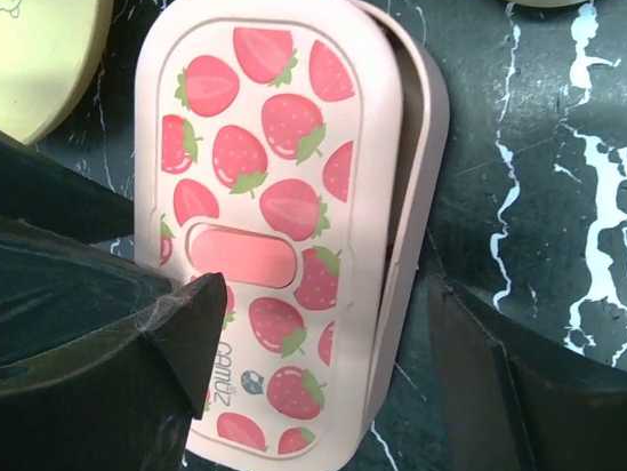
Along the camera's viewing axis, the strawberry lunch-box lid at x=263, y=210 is eighteen centimetres out.
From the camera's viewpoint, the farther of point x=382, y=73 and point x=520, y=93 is point x=520, y=93.
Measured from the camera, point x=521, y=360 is eight centimetres away.
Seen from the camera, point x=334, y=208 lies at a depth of seventeen centimetres.
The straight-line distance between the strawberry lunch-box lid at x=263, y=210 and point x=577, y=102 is twelve centimetres.
